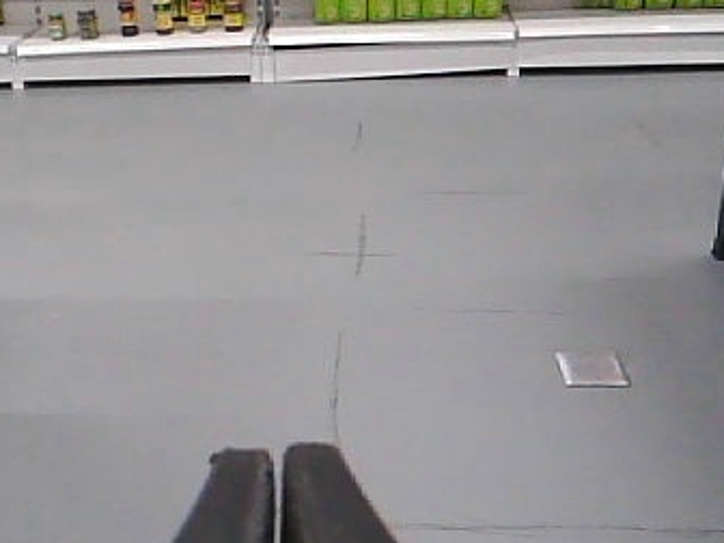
Of the spot at pixel (33, 143) and the spot at pixel (649, 192), the lower depth value goes to the spot at pixel (649, 192).
Of the spot at pixel (67, 412) and the spot at pixel (578, 85), the lower depth value goes to the spot at pixel (67, 412).
Of the spot at pixel (615, 391) and the spot at pixel (240, 279), the lower depth value goes to the spot at pixel (615, 391).
In this image, the depth of the spot at pixel (106, 231) is roughly 2.67 metres.
